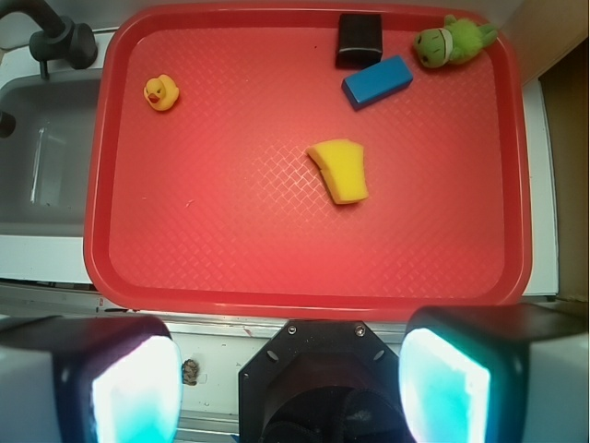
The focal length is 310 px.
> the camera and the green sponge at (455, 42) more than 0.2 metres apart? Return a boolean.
true
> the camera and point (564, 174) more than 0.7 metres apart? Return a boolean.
false
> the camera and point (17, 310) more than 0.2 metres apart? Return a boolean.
true
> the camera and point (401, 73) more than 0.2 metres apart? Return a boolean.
true
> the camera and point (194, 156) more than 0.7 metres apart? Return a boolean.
false
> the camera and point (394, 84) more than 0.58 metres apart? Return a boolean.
false
